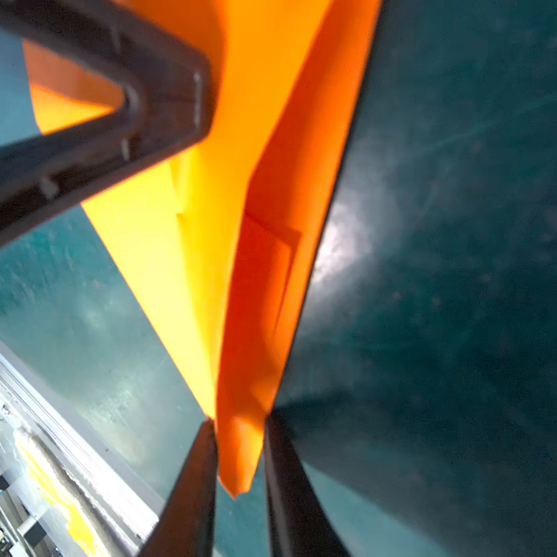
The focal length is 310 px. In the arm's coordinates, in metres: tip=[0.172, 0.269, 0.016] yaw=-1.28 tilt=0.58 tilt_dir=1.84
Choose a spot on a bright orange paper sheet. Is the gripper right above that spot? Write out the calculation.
Bright orange paper sheet: pixel (209, 227)
Spot straight below the gripper: (237, 432)
Error right in the picture ≈ -0.008 m
Error up in the picture ≈ 0.062 m
Picture right, in the arm's axes = (cos(yaw), sin(yaw)) = (cos(-1.28), sin(-1.28)) = (0.287, -0.958)
Picture up, in the arm's axes = (-sin(yaw), cos(yaw)) = (0.958, 0.287)
Move = error right × picture right + error up × picture up = -0.008 × (0.287, -0.958) + 0.062 × (0.958, 0.287) = (0.057, 0.025) m
New position = tip + move = (0.172, 0.269) + (0.057, 0.025) = (0.229, 0.294) m
Length of the move = √(0.057² + 0.025²) = 0.062 m
Lined up (within 0.02 m)? 0.062 ≥ 0.02, so no
